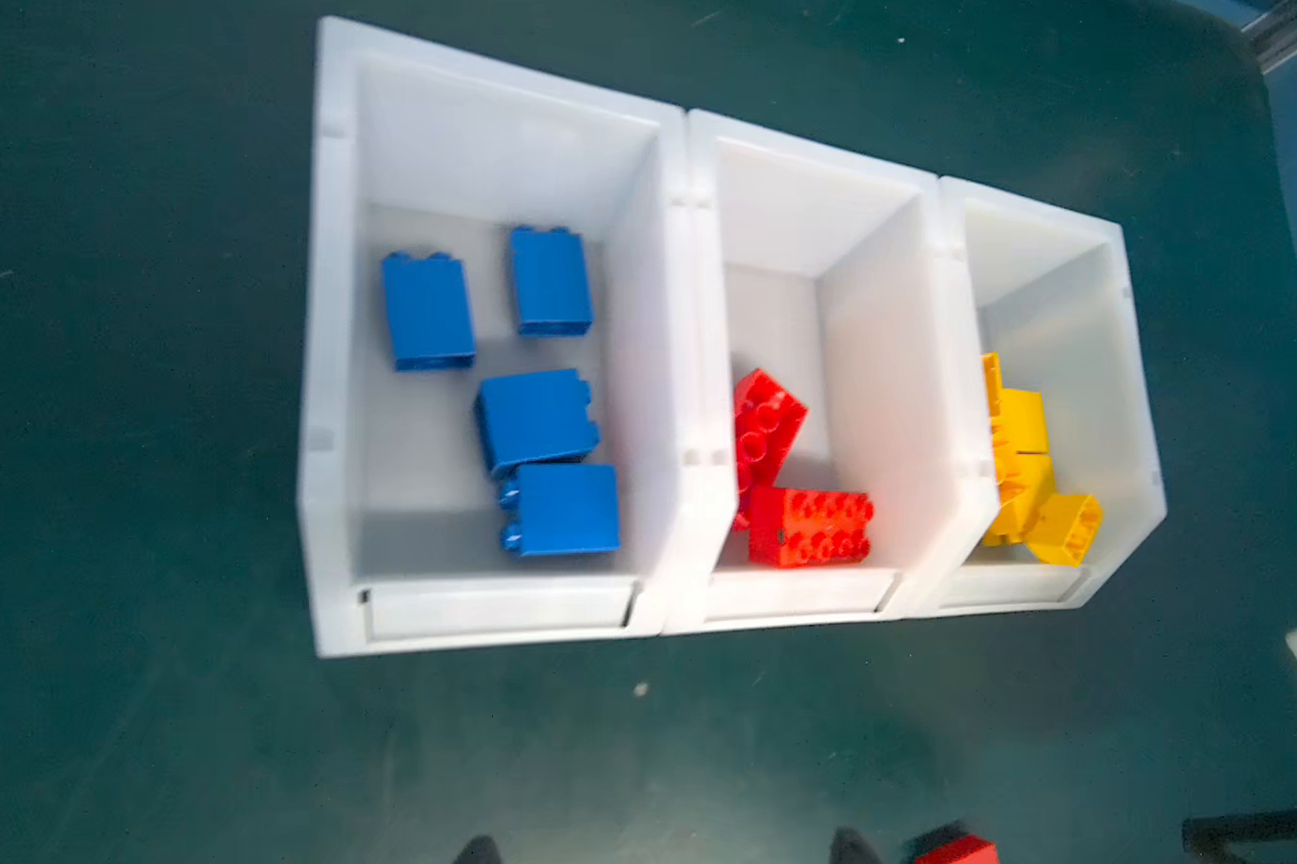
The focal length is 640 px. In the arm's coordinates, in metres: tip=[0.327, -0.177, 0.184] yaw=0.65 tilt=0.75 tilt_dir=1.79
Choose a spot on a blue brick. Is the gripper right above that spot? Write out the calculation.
Blue brick: pixel (557, 499)
Going straight down, the gripper lands at: (500, 702)
Offset right in the image ≈ 0.012 m
Offset up in the image ≈ 0.071 m
Image right, in the arm's axes = (cos(yaw), sin(yaw)) = (cos(0.65), sin(0.65)) = (0.796, 0.605)
Image up, in the arm's axes = (-sin(yaw), cos(yaw)) = (-0.605, 0.796)
Move = offset right × image right + offset up × image up = 0.012 × (0.796, 0.605) + 0.071 × (-0.605, 0.796) = (-0.033, 0.064) m
Target = tip + move = (0.327, -0.177) + (-0.033, 0.064) = (0.294, -0.113) m
Distance to move = √((-0.033)² + 0.064²) = 0.072 m
Lined up (within 0.02 m)? 0.072 ≥ 0.02, so no
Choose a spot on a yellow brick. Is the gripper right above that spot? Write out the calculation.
Yellow brick: pixel (1028, 483)
Going straight down, the gripper lands at: (500, 702)
Offset right in the image ≈ 0.255 m
Offset up in the image ≈ 0.091 m
Image right, in the arm's axes = (cos(yaw), sin(yaw)) = (cos(0.65), sin(0.65)) = (0.796, 0.605)
Image up, in the arm's axes = (-sin(yaw), cos(yaw)) = (-0.605, 0.796)
Move = offset right × image right + offset up × image up = 0.255 × (0.796, 0.605) + 0.091 × (-0.605, 0.796) = (0.148, 0.227) m
Target = tip + move = (0.327, -0.177) + (0.148, 0.227) = (0.475, 0.050) m
Distance to move = √(0.148² + 0.227²) = 0.271 m
Lined up (within 0.02 m)? 0.271 ≥ 0.02, so no
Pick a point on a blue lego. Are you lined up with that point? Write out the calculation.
Blue lego: pixel (423, 284)
Going straight down, the gripper lands at: (500, 702)
Offset right in the image ≈ -0.039 m
Offset up in the image ≈ 0.150 m
Image right, in the arm's axes = (cos(yaw), sin(yaw)) = (cos(0.65), sin(0.65)) = (0.796, 0.605)
Image up, in the arm's axes = (-sin(yaw), cos(yaw)) = (-0.605, 0.796)
Move = offset right × image right + offset up × image up = -0.039 × (0.796, 0.605) + 0.150 × (-0.605, 0.796) = (-0.122, 0.096) m
Target = tip + move = (0.327, -0.177) + (-0.122, 0.096) = (0.205, -0.081) m
Distance to move = √((-0.122)² + 0.096²) = 0.155 m
Lined up (within 0.02 m)? 0.155 ≥ 0.02, so no
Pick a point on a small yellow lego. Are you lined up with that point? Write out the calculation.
Small yellow lego: pixel (1060, 539)
Going straight down, the gripper lands at: (500, 702)
Offset right in the image ≈ 0.258 m
Offset up in the image ≈ 0.064 m
Image right, in the arm's axes = (cos(yaw), sin(yaw)) = (cos(0.65), sin(0.65)) = (0.796, 0.605)
Image up, in the arm's axes = (-sin(yaw), cos(yaw)) = (-0.605, 0.796)
Move = offset right × image right + offset up × image up = 0.258 × (0.796, 0.605) + 0.064 × (-0.605, 0.796) = (0.167, 0.207) m
Target = tip + move = (0.327, -0.177) + (0.167, 0.207) = (0.494, 0.030) m
Distance to move = √(0.167² + 0.207²) = 0.266 m
Lined up (within 0.02 m)? 0.266 ≥ 0.02, so no
